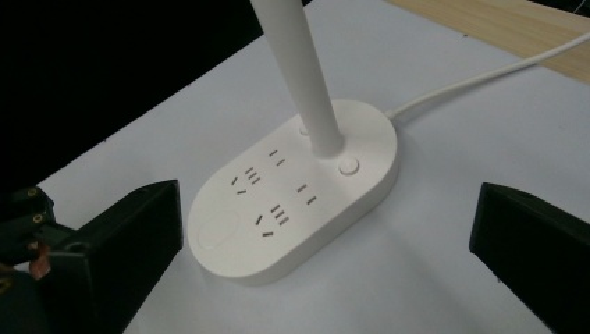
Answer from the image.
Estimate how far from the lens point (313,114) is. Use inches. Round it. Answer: 8 in.
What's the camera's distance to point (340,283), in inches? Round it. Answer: 8 in.
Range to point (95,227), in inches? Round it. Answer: 3 in.
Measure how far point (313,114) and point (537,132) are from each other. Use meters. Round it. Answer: 0.17 m.
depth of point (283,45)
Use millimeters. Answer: 150 mm.
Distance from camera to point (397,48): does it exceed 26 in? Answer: No.
